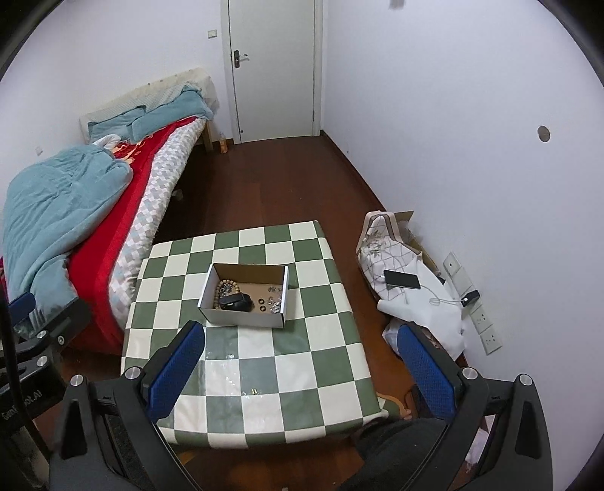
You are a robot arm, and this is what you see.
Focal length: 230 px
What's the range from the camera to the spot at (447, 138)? 701 millimeters
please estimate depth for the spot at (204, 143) 2076 millimeters
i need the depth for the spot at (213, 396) 387 millimeters
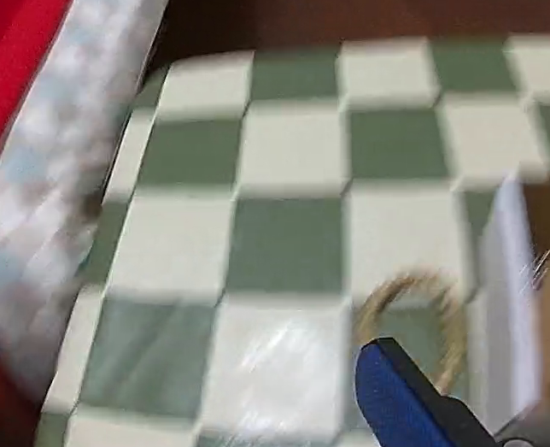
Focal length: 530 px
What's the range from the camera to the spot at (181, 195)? 368 millimeters
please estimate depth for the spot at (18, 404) 422 millimeters
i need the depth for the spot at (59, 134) 411 millimeters
